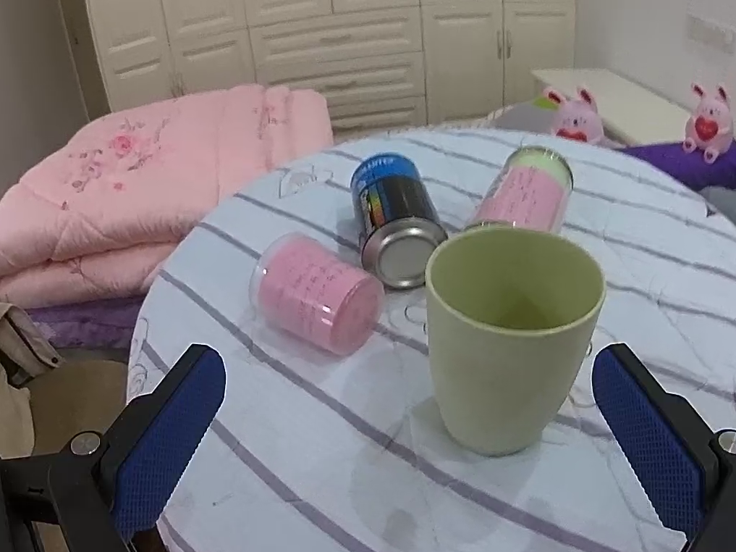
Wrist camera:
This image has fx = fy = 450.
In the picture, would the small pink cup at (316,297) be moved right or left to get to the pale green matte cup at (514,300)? right
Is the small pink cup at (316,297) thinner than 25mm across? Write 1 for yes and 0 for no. 0
